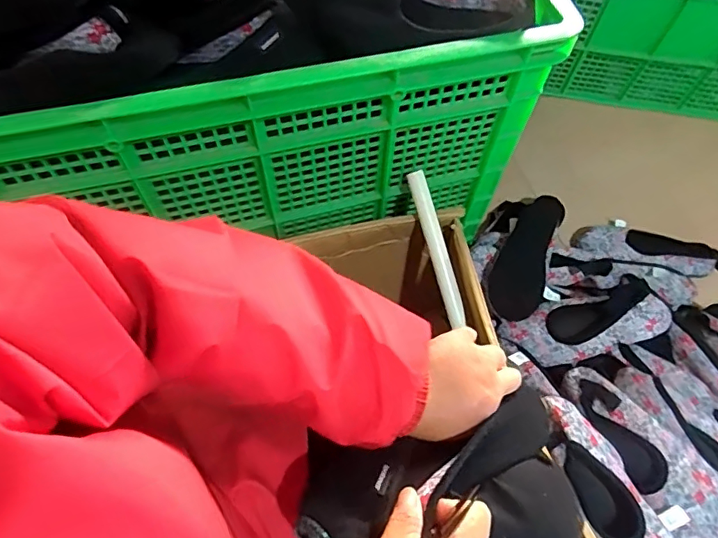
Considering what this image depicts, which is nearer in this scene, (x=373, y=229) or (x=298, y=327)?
(x=298, y=327)

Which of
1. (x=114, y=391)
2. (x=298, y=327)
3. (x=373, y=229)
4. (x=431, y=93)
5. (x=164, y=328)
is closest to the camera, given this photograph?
(x=114, y=391)

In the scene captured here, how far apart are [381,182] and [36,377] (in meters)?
0.54

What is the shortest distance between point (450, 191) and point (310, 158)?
256mm

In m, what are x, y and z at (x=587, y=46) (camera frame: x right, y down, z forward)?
(0.506, -0.492, 1.119)

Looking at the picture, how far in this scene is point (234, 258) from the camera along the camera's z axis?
373 millimetres

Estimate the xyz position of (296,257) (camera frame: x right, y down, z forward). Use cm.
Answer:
(-4.9, -0.9, 39.8)

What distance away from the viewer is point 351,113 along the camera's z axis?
0.58m

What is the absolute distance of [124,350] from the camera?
284 mm

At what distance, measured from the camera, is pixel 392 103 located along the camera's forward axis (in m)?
0.57

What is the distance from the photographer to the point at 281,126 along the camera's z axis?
22.35 inches

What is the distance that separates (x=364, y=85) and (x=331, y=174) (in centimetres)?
15.4

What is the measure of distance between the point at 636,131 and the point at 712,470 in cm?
86.5

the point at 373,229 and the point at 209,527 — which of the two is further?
the point at 373,229

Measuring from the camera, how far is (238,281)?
1.174ft

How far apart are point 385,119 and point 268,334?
346 millimetres

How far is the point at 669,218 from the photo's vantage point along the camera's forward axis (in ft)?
3.92

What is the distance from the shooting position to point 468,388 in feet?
1.36

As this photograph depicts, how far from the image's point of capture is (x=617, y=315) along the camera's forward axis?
780mm

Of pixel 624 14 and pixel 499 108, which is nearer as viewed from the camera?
pixel 499 108

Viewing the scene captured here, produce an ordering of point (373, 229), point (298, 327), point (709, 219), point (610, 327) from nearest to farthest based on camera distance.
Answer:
1. point (298, 327)
2. point (373, 229)
3. point (610, 327)
4. point (709, 219)

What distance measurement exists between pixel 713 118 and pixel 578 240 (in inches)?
22.89

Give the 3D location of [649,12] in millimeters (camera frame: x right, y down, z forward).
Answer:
(597, -527, 1040)
